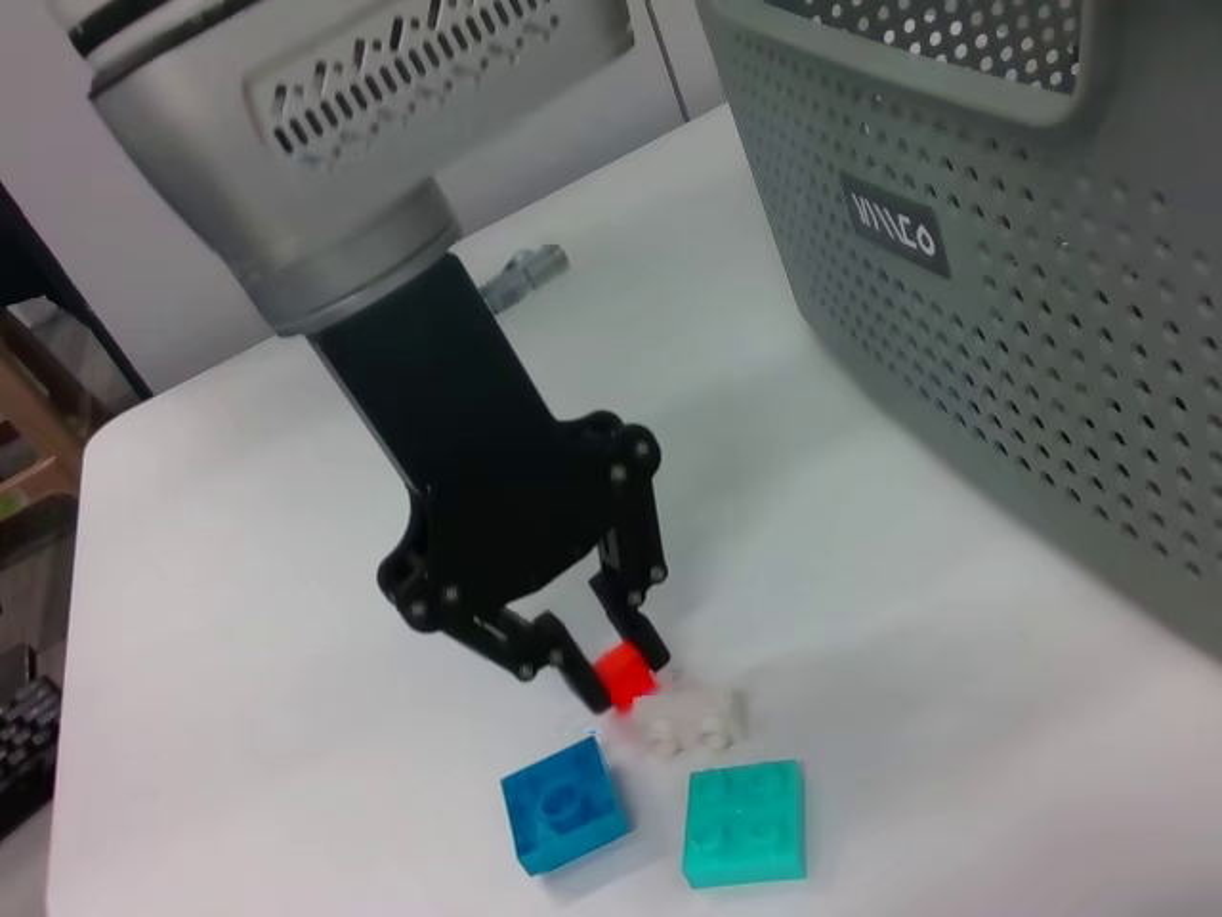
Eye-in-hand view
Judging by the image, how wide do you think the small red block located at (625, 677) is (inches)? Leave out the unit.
0.6
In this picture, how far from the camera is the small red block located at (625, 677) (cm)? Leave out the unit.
36.2
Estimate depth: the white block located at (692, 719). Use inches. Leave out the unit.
13.9
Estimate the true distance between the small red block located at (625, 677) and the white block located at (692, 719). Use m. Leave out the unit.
0.025
